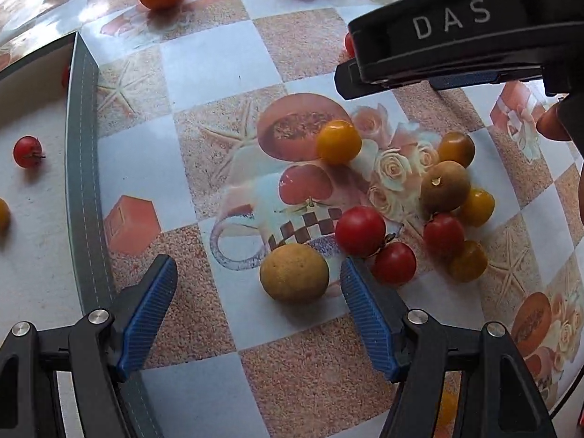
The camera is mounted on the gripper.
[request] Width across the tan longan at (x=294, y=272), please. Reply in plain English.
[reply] Close to 28 mm.
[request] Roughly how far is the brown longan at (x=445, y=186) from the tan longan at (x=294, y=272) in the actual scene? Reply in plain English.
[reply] Somewhere around 85 mm.
